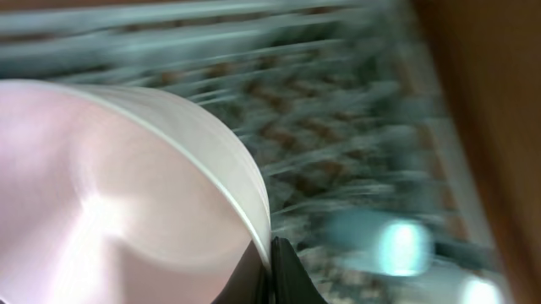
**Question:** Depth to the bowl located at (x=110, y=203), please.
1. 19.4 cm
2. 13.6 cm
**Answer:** 2.

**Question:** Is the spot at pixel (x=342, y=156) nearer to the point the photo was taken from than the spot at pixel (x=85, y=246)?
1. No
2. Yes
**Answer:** 1.

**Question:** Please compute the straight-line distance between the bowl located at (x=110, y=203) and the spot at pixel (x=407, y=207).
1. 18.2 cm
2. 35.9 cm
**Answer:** 2.

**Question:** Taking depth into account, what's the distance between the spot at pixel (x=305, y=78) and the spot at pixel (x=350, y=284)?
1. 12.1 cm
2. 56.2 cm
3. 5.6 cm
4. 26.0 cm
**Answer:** 4.

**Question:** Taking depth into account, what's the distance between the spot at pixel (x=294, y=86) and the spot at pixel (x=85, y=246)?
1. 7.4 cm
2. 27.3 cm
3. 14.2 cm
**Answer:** 2.

